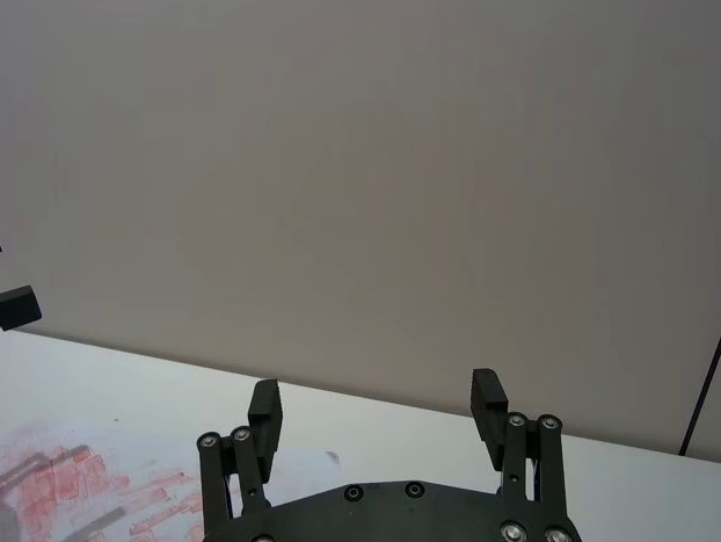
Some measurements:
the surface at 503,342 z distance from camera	386 millimetres.
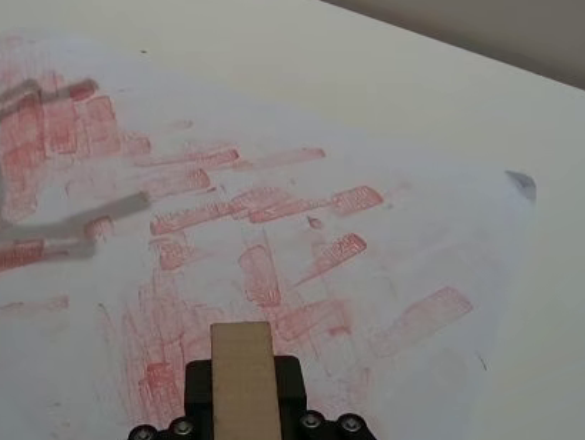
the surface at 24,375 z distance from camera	188 millimetres.
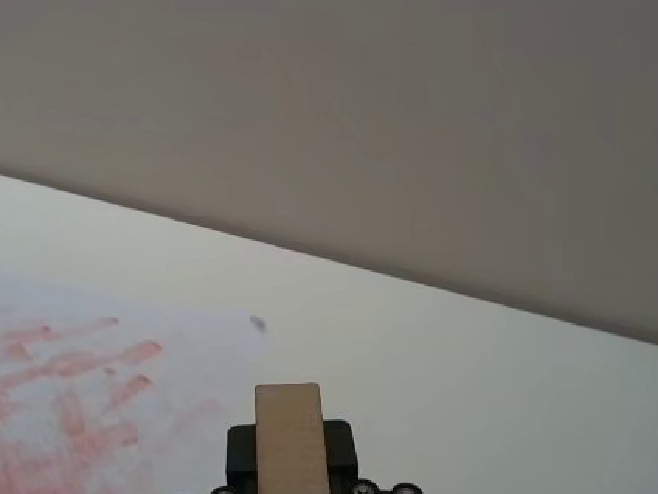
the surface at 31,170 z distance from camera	458 millimetres.
